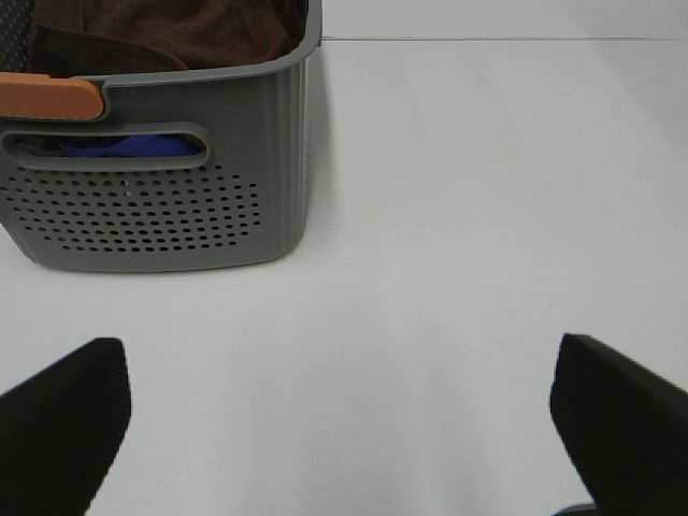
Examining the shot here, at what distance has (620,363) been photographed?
10.2cm

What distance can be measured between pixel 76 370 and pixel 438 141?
1.684ft

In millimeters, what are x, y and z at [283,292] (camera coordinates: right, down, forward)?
(-48, 48, 434)

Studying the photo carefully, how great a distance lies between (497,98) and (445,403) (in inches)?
15.43

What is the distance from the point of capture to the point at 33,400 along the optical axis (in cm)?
8.8

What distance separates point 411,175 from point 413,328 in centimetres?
17.8

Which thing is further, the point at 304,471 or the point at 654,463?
the point at 304,471

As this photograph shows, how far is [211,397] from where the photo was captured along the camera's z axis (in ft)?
1.225

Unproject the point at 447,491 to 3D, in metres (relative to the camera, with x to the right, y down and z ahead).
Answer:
(0.067, 0.163, 0.339)

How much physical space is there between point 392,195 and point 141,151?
0.827 ft

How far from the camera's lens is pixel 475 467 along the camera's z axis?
34.9 centimetres

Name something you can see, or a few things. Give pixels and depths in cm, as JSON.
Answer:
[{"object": "grey perforated basket", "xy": [162, 205], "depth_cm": 37.1}, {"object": "dark brown towel", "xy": [173, 32], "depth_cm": 51.4}, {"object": "orange handle", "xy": [48, 97], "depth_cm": 28.8}]

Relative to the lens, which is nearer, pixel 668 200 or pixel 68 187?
pixel 68 187

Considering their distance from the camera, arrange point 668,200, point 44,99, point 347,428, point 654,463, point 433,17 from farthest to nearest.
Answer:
point 433,17, point 668,200, point 347,428, point 44,99, point 654,463

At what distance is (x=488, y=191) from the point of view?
52.2 centimetres

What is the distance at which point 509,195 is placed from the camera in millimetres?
521

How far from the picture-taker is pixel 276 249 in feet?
1.444

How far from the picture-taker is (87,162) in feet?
1.094
